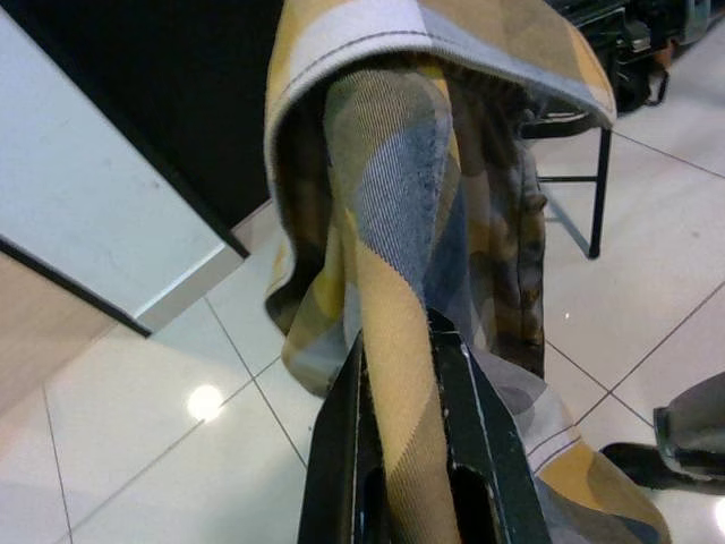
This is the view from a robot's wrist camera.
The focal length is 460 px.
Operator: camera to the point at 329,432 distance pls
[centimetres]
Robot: ~6.9 cm
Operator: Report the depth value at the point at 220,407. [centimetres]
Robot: ~105.2 cm
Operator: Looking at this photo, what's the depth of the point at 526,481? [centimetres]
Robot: ~6.4 cm
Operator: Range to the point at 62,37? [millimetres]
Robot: ~859 mm
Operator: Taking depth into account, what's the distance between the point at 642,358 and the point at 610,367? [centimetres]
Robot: ~6.0 cm
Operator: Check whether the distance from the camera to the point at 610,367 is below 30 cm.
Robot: no
